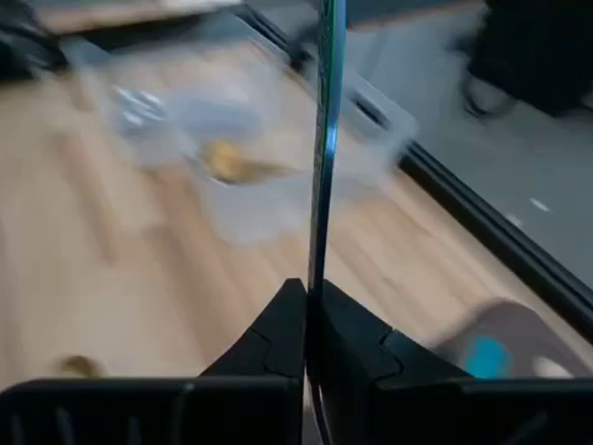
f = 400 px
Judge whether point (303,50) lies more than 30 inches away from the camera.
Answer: No.
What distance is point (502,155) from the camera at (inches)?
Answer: 73.0
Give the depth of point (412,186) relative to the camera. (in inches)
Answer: 17.1
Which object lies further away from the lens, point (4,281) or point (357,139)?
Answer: point (357,139)
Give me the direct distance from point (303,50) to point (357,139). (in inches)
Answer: 7.6
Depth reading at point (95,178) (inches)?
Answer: 15.4
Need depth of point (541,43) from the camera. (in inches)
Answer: 76.7
